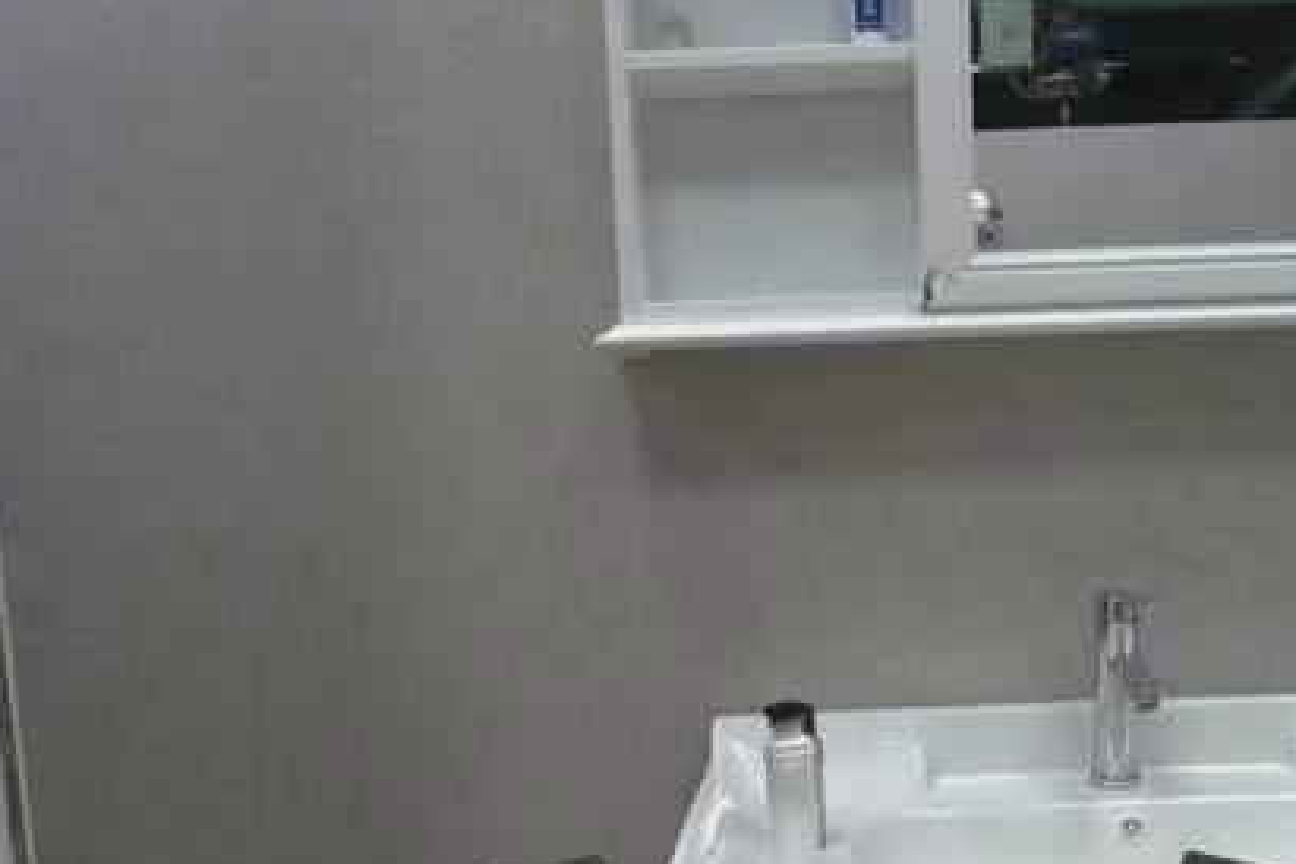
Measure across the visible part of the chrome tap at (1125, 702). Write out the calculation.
Physical size ≈ 18.9 cm
Opposite edges: (1121, 790), (1130, 595)
Size in the image = √((1130 - 1121)² + (790 - 595)²) = 195 px
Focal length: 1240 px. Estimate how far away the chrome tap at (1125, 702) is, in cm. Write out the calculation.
Depth = focal length × physical size / size in the image = 1240 × 18.9 / 195 = 120.2 cm
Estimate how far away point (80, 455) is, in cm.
119.1
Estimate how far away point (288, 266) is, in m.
1.18
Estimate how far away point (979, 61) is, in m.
1.09
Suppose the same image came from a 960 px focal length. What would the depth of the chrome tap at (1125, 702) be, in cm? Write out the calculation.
Depth = focal length × physical size / size in the image = 960 × 18.9 / 195 = 93.0 cm
